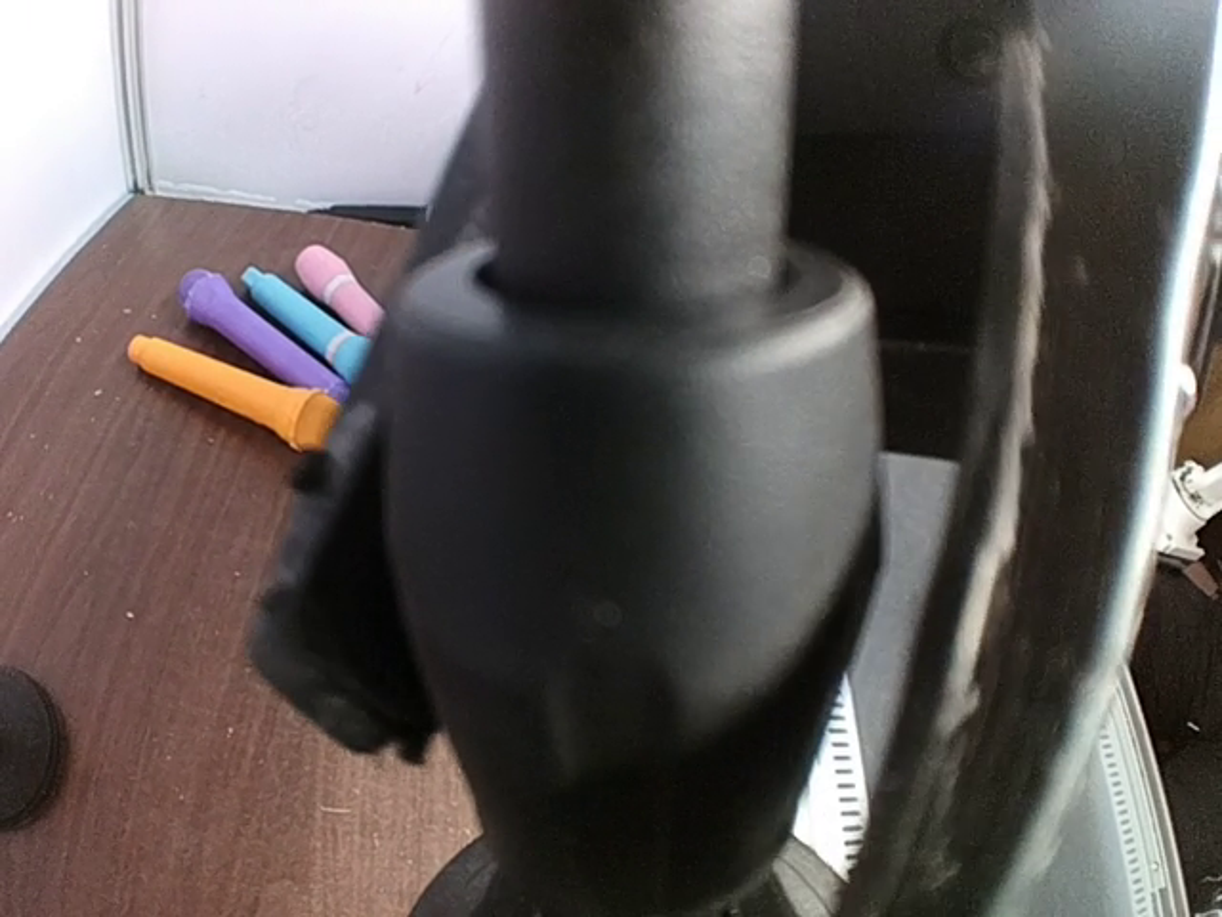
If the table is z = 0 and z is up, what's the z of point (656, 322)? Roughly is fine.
0.39 m
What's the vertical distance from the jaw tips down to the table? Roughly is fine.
0.31 m
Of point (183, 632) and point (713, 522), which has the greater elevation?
point (713, 522)
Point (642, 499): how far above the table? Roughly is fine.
0.38 m
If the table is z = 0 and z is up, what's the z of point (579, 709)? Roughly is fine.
0.37 m
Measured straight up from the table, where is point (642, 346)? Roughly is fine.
0.39 m
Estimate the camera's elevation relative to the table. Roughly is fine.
0.41 m
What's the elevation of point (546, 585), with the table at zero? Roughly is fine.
0.37 m
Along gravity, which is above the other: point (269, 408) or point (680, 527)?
point (680, 527)
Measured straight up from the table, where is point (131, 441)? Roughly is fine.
0.00 m
